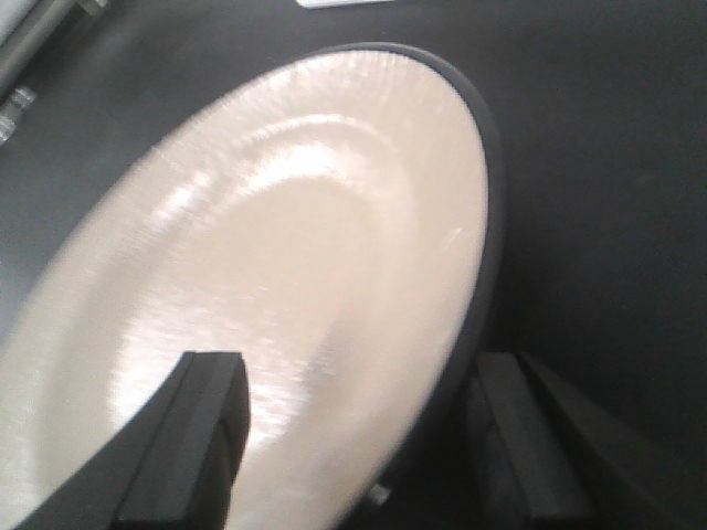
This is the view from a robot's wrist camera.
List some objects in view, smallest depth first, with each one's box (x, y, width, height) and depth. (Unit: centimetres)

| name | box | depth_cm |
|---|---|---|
| metal object | [367, 484, 25, 23] | 12.0 |
| white object | [0, 51, 487, 479] | 22.0 |

